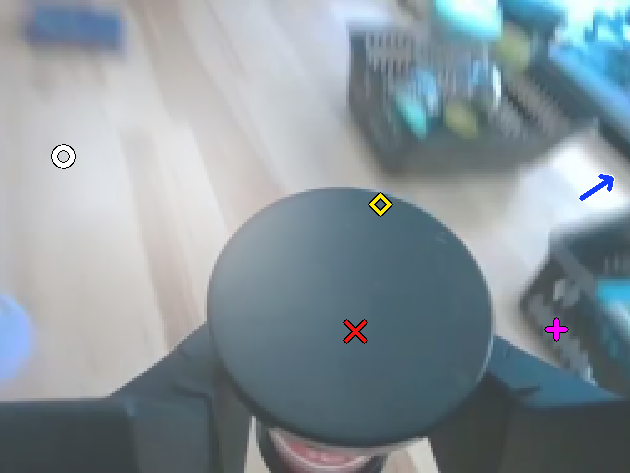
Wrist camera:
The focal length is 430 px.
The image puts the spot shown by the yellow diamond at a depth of 3.1 in.
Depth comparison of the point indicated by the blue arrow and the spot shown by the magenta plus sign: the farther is the point indicated by the blue arrow.
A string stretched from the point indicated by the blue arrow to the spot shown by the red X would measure 15.7 in.
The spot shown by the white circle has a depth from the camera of 9.2 in.
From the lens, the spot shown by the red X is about 2.6 in away.
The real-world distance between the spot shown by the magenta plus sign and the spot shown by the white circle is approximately 11.4 in.
